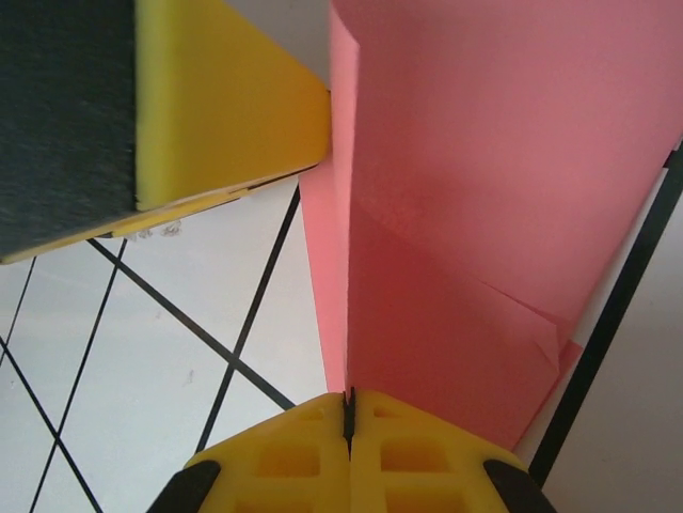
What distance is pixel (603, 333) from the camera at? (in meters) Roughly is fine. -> 0.09
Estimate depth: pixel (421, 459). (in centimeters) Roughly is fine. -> 7
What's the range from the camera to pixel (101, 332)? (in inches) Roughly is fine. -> 8
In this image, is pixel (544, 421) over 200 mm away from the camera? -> No
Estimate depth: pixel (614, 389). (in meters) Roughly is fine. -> 0.09
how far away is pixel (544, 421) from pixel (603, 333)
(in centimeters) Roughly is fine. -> 2
